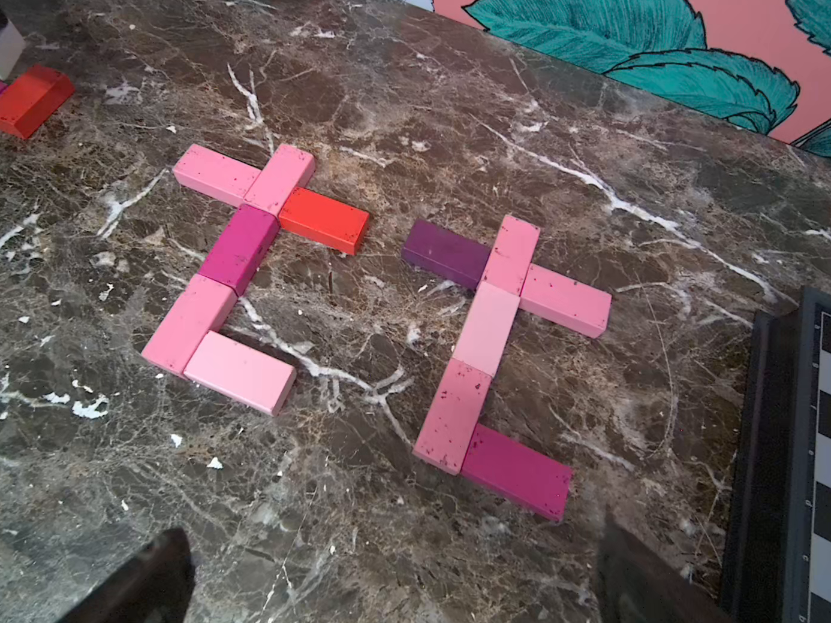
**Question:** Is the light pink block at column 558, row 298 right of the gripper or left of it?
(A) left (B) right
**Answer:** B

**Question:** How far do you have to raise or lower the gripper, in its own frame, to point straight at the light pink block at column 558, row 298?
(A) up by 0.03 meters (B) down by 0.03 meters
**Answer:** B

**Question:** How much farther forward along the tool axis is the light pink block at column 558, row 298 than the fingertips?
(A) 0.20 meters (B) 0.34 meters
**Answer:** A

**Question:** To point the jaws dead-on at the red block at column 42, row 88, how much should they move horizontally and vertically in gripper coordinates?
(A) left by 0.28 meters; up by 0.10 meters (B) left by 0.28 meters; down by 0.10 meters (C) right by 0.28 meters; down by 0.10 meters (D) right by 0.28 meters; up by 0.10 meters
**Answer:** A

